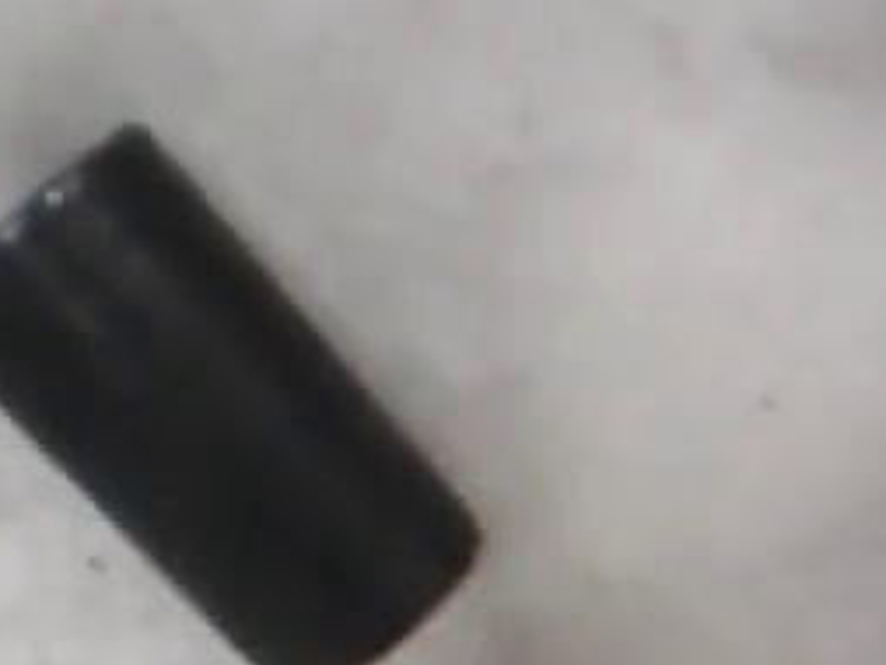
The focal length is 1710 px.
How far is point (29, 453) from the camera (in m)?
0.122
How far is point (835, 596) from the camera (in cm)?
13.9
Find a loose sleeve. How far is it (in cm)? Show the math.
Location: (194, 404)
Edges: (19, 211), (403, 638)
Span in pixels = √((403 - 19)² + (638 - 211)²) = 574 px
Actual span ≈ 3.6 cm
Distance = focal length × actual span / span in pixels = 1710 × 3.6 / 574 = 10.7 cm
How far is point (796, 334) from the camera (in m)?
0.130
